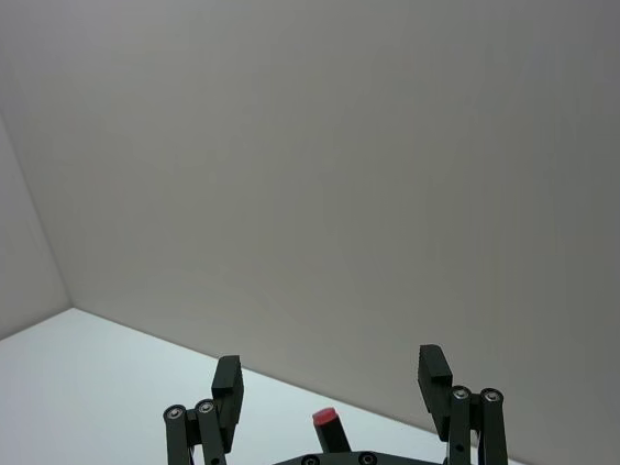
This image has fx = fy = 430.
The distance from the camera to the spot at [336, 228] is 15.9 in.
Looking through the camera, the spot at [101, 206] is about 25.0 in away.
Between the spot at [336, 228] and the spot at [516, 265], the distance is 6.2 in.
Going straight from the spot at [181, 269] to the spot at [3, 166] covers 14.6 in.
